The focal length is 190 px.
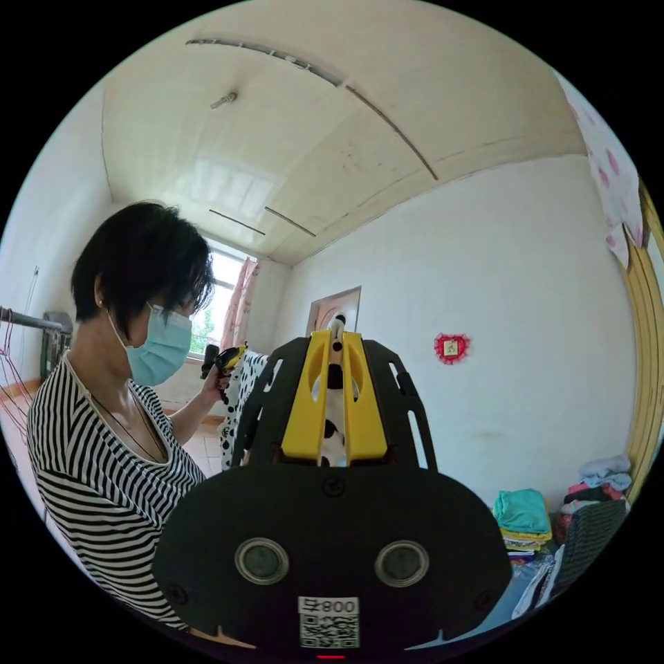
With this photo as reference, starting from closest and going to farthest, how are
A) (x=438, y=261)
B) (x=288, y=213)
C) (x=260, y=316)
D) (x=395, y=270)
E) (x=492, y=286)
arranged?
(x=492, y=286) → (x=438, y=261) → (x=395, y=270) → (x=288, y=213) → (x=260, y=316)

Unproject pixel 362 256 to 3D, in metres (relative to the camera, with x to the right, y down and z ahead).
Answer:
(0.440, -1.286, 2.905)

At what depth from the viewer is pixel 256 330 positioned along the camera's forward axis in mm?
4420

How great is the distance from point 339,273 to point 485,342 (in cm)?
257.3

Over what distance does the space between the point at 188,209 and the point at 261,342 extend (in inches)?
132.97

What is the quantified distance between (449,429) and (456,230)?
2.03 metres

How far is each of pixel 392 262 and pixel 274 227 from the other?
2.49 metres

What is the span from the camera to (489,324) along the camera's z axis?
137.7cm

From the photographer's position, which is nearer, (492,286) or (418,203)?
(492,286)

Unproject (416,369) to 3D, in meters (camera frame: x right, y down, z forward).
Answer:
(0.845, 0.334, 1.883)

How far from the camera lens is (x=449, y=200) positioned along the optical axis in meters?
1.73

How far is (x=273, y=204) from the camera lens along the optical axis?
2695 millimetres

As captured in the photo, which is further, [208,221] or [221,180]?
[208,221]

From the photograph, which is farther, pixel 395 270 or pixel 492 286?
pixel 395 270

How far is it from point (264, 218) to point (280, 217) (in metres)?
0.35

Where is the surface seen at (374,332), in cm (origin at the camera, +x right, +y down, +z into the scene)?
(50.7, -6.4, 245.4)

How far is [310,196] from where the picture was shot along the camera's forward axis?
2.47 m

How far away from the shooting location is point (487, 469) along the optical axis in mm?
1085

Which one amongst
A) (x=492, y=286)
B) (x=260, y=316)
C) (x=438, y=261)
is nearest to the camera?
(x=492, y=286)

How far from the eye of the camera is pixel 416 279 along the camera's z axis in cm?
207.3

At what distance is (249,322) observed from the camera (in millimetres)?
4326

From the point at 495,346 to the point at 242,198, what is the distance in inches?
155.81

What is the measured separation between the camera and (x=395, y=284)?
91.23 inches
